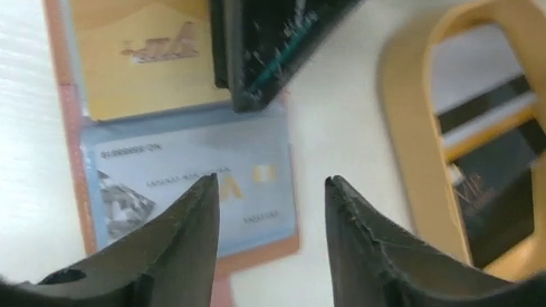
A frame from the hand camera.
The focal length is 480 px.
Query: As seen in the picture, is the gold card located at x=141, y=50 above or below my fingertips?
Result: Above.
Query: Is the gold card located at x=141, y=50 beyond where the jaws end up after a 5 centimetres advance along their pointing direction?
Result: Yes.
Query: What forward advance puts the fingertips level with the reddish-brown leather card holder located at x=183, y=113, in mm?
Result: 62 millimetres.
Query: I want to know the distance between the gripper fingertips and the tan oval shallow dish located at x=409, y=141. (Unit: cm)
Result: 12.9 centimetres.
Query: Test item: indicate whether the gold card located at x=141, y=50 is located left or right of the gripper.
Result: Left.
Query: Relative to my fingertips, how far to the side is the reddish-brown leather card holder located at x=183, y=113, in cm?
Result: Left 4.0 centimetres.
